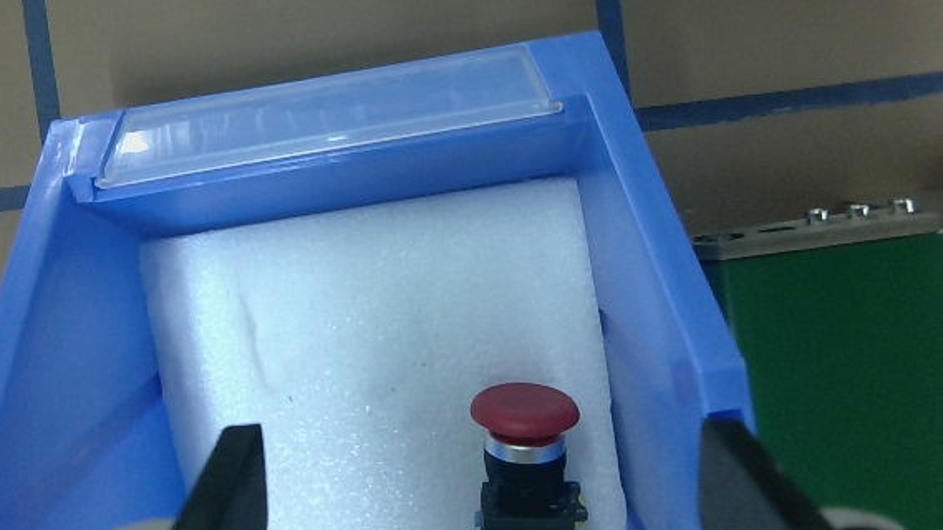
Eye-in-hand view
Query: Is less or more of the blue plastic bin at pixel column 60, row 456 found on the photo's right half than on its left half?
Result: less
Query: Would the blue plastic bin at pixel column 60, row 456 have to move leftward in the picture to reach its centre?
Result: no
